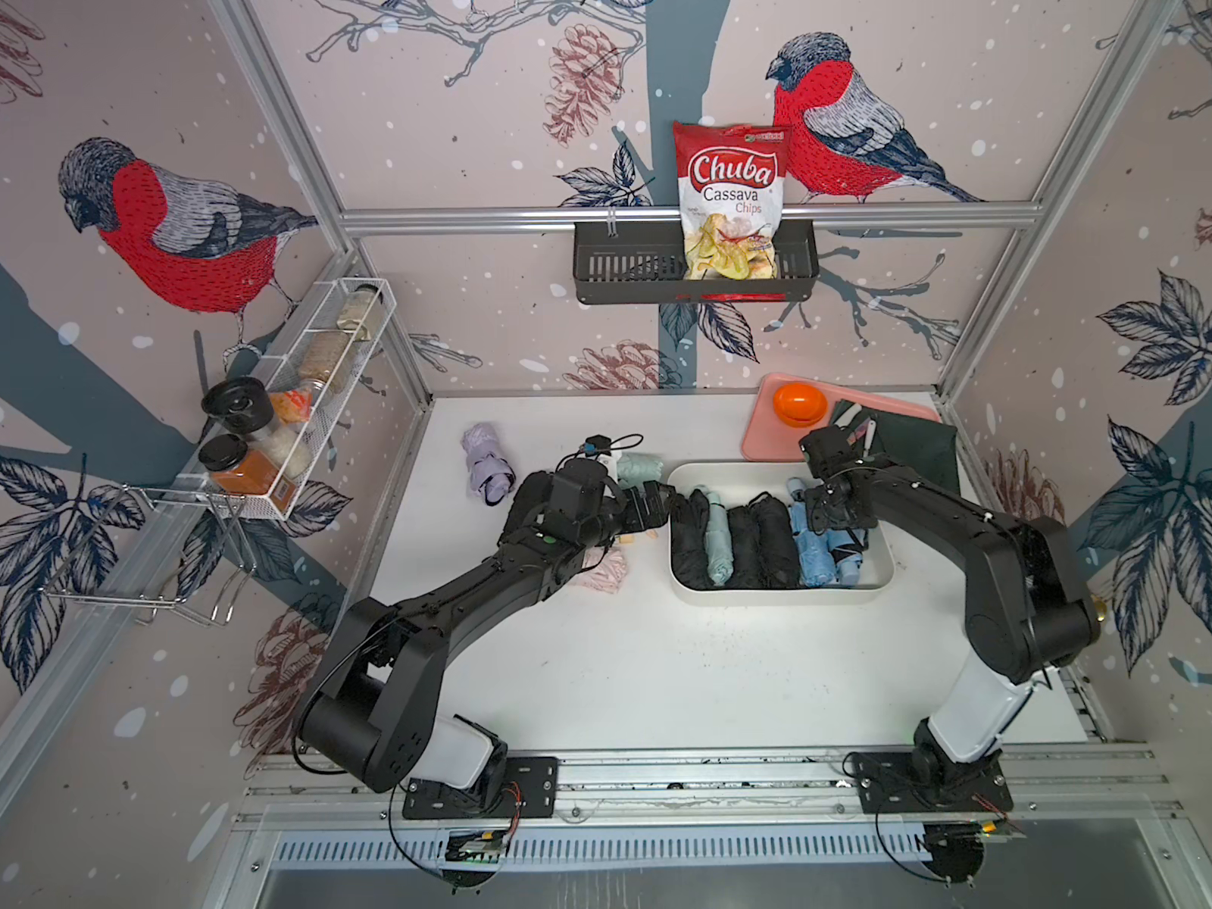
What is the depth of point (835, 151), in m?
0.903
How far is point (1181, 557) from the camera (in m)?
0.725
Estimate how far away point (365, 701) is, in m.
0.448
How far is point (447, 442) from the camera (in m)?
1.157
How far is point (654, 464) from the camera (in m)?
1.017
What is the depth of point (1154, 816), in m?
0.726
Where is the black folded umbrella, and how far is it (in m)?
(751, 551), 0.924 m
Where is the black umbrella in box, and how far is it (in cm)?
(688, 541), 92.6 cm
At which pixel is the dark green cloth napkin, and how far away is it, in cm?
(930, 448), 110.5 cm
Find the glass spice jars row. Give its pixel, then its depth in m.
(323, 360), 0.779 m
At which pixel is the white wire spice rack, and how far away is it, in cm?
(264, 440), 65.9 cm
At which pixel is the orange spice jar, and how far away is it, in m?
(234, 468), 0.605 m
